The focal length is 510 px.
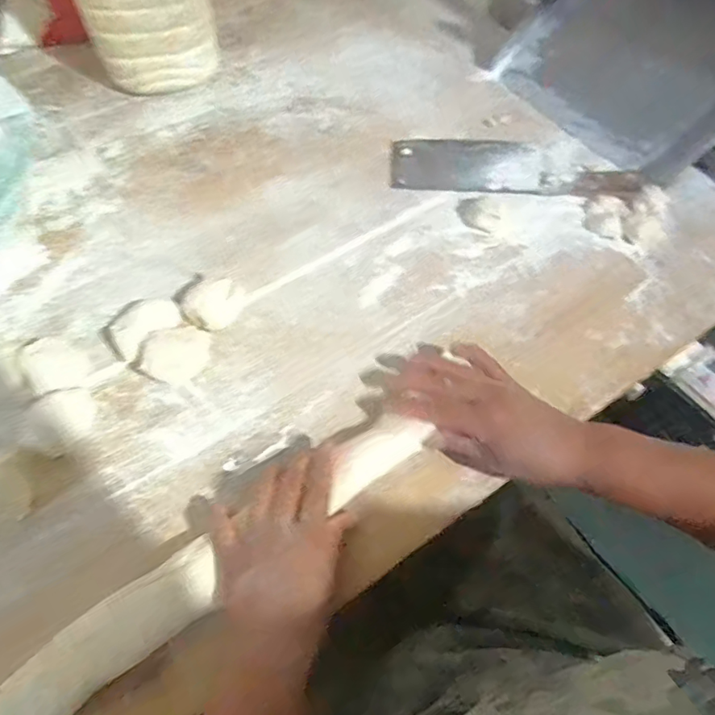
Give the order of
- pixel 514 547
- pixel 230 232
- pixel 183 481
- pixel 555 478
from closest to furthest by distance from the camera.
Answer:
pixel 555 478 < pixel 183 481 < pixel 514 547 < pixel 230 232

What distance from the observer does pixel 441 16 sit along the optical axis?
0.81 meters

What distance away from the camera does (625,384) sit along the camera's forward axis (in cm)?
48.8

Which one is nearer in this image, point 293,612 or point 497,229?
point 293,612

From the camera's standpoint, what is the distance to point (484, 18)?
2.664 ft

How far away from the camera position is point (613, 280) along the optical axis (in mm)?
546

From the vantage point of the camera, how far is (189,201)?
594mm

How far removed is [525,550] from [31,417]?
0.47 m

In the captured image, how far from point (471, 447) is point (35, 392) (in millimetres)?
389

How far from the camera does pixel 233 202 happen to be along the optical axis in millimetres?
598

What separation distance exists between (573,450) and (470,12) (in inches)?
30.59

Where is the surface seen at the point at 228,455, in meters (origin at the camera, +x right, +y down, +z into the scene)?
(-0.113, 0.087, 0.445)

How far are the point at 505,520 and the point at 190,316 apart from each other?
37.6 cm

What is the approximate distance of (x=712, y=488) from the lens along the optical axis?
0.35m

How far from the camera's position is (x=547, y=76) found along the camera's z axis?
699mm

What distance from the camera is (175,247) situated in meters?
0.56

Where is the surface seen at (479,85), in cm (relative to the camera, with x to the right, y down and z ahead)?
(17.5, -39.1, 72.9)

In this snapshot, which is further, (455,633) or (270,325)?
(270,325)

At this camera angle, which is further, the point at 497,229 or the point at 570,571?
the point at 497,229

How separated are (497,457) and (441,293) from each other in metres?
0.20

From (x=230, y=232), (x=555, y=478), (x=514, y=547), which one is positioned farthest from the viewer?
(x=230, y=232)

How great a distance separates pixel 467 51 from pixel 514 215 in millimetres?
342

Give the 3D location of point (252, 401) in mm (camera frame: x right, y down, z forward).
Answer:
(-97, 42, 472)
